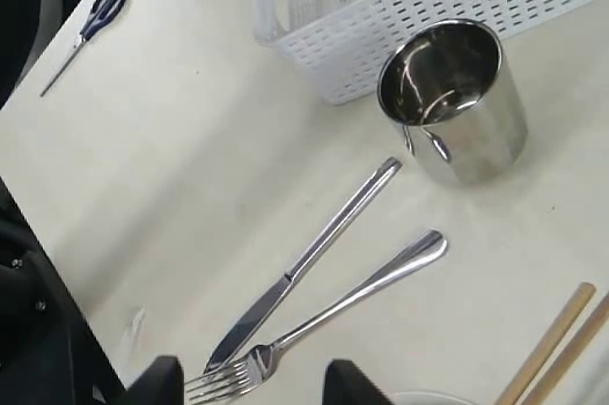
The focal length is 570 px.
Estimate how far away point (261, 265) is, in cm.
43.4
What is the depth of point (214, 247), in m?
0.470
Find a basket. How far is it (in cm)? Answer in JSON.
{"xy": [339, 41], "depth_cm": 38.5}
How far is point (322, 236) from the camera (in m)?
0.411
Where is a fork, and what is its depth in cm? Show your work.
Pixel: (239, 376)
Endpoints: (191, 403), (447, 244)
Apparent span = √((447 − 191)² + (403 − 244)²) = 301 px
Real span ≈ 21.3 cm
Depth = focal length × real span ÷ apparent span = 570 × 21.3 ÷ 301 = 40.3 cm
